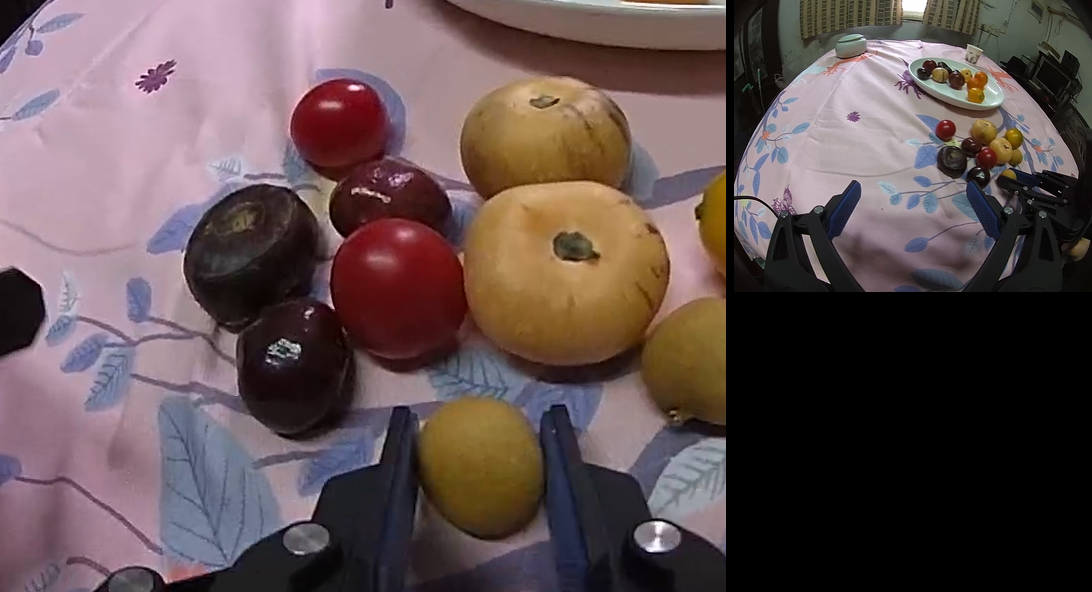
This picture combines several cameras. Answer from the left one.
Query: Which one is closer to the lens, the small yellow fruit seen at [481, 478] or point [609, 525], in this image? Use a full sentence.
Result: In the comparison between the small yellow fruit seen at [481, 478] and point [609, 525], the closer to the camera is point [609, 525].
Query: Tell me how far into the scene point [385, 44] sits, measured from the camera. A rough figure will do. Use a full sentence.
Result: Point [385, 44] sits 24 centimetres from the camera.
Query: How much distance separates the camera from point [440, 84]? A rough figure will do. Use a full sentence.
Result: Measured from the camera, point [440, 84] is 21 centimetres away.
Query: I need the actual distance from the small yellow fruit seen at [481, 478] to point [668, 36], not the on-screen one. A rough figure will do. Use a full sentence.
Result: Between the small yellow fruit seen at [481, 478] and point [668, 36], the distance is 15 centimetres.
Query: I'm trying to figure out if point [374, 129] or point [19, 516] is closer to the camera. Which? Use a full sentence.
Result: Between point [19, 516] and point [374, 129], the nearer to the camera turns out to be point [19, 516].
Query: For point [356, 537] and point [668, 36], which is farther from the camera? Use a full sentence.
Result: Given point [356, 537] and point [668, 36], the farther one from the lens is point [668, 36].
